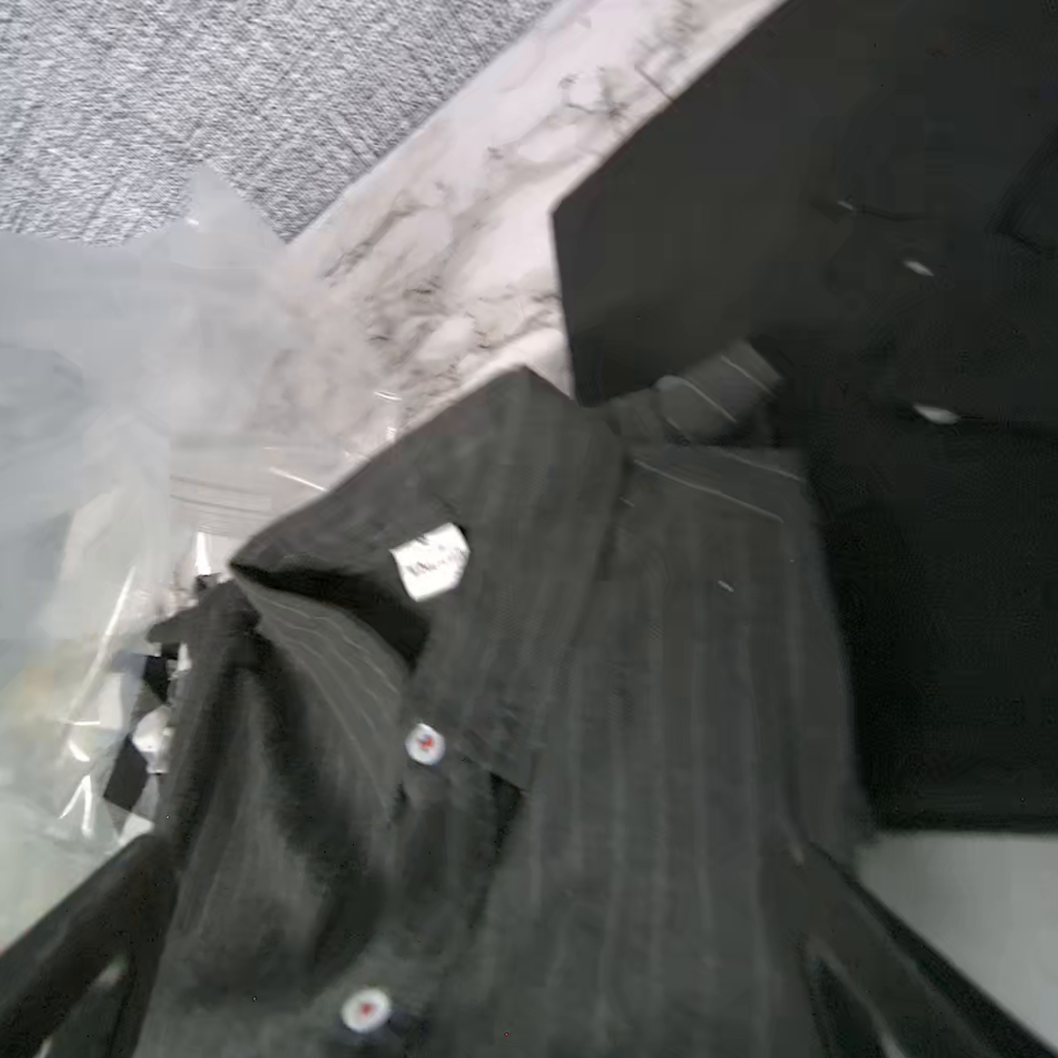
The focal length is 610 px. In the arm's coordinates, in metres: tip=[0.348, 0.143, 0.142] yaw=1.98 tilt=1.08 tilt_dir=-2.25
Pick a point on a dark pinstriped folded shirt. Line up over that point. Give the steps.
Dark pinstriped folded shirt: at (560, 706)
Going straight down, the gripper lands at: (680, 860)
Gap right in the picture ~ -0.029 m
Gap up in the picture ~ 0.036 m
Picture right, in the arm's axes = (cos(yaw), sin(yaw)) = (cos(1.98), sin(1.98)) = (-0.398, 0.917)
Picture up, in the arm's axes = (-sin(yaw), cos(yaw)) = (-0.917, -0.398)
Move = gap right * picture right + gap up * picture up = -0.029 * (-0.398, 0.917) + 0.036 * (-0.917, -0.398) = (-0.021, -0.041) m
New position = tip + move = (0.348, 0.143) + (-0.021, -0.041) = (0.327, 0.102) m
Length of the move = sqrt((-0.021)**2 + (-0.041)**2) = 0.046 m
Lined up before moving (within 0.02 m)? 0.046 >= 0.02, so no
